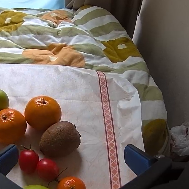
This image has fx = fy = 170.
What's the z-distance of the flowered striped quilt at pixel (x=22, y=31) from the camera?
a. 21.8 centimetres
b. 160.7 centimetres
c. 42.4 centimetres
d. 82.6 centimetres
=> d
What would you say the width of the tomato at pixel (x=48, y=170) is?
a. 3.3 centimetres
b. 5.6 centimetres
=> a
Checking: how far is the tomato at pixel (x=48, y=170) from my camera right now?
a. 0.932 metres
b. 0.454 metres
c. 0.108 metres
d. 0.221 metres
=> d
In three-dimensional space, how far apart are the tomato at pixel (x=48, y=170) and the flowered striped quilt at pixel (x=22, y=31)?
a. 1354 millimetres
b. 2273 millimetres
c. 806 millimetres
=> c
